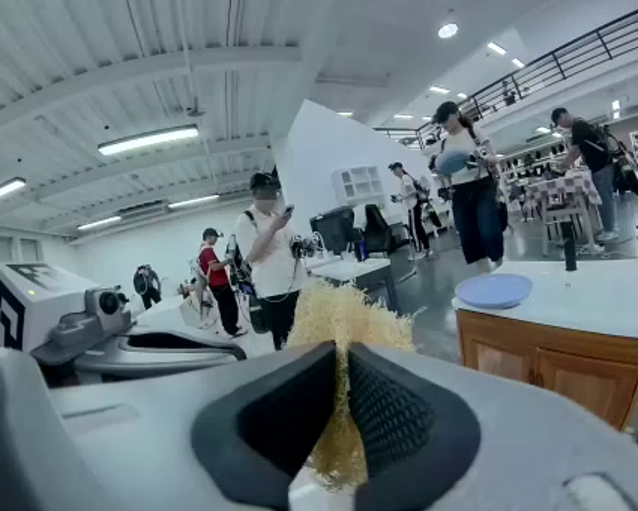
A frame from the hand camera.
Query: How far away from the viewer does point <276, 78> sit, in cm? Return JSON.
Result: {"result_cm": 201.6}
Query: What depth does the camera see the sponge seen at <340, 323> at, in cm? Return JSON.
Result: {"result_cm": 11.8}
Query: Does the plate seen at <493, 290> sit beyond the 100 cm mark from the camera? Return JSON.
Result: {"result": false}
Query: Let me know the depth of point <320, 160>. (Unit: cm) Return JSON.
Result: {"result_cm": 362.3}
